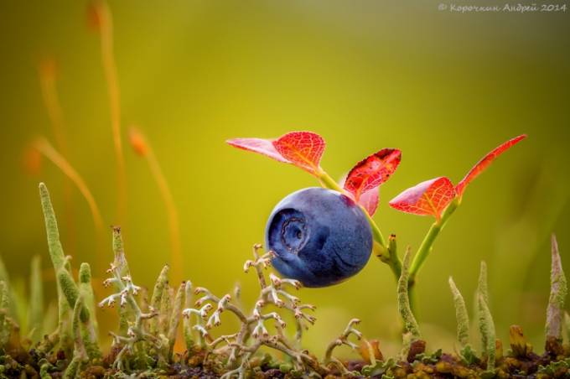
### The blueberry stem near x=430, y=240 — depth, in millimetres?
Somewhere near 63 millimetres.

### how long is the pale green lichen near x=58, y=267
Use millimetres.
Roughly 13 millimetres.

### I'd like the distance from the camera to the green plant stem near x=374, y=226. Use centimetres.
That's 6.4 centimetres.

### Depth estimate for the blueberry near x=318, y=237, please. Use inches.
Somewhere near 2.3 inches.

